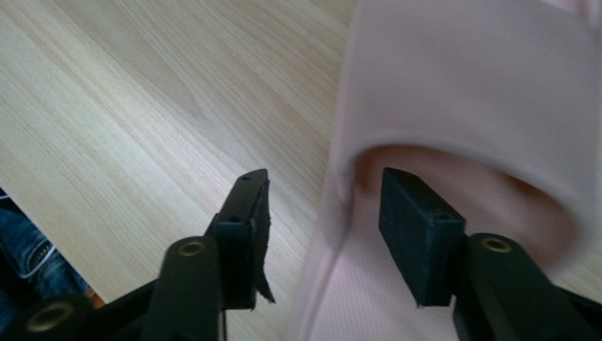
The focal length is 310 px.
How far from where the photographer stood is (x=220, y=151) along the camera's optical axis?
0.18 meters

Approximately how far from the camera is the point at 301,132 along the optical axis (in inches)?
6.68

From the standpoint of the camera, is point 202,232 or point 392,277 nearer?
point 392,277

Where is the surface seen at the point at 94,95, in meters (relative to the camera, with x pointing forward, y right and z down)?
(0.190, -0.128, -0.046)

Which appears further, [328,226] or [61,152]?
[61,152]

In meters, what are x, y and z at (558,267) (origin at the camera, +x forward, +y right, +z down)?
(0.139, 0.117, 0.044)

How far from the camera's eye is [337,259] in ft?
0.54

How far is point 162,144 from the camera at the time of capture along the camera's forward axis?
0.18 m

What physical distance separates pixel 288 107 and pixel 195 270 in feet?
0.41

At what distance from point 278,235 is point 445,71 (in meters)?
0.12

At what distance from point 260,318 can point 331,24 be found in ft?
0.55

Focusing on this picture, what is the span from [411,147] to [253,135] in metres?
0.09

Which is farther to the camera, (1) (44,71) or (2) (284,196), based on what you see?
(1) (44,71)

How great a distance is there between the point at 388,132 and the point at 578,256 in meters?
0.10

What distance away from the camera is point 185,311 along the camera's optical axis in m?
0.05

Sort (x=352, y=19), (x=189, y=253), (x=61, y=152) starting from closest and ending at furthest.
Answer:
(x=189, y=253), (x=352, y=19), (x=61, y=152)

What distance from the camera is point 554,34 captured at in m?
0.14

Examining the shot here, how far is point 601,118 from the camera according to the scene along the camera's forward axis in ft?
0.43

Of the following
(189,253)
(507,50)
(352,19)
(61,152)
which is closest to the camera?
(189,253)

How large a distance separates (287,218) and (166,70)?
11.3 cm

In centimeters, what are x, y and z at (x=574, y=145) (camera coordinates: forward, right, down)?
(13.2, 11.8, -1.1)

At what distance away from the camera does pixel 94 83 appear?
0.19 m

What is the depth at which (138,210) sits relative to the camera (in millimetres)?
182
